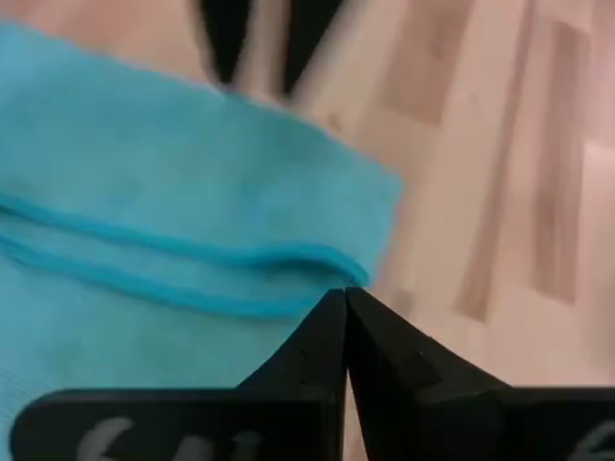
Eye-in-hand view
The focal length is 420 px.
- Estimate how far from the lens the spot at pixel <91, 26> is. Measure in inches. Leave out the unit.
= 8.5
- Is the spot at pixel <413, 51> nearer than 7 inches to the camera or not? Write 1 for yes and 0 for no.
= 0
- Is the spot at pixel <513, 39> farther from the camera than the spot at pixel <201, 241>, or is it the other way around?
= spot at pixel <513, 39>
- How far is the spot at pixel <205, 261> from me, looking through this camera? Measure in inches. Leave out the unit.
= 6.9
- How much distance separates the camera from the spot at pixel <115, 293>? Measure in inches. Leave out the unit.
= 6.5
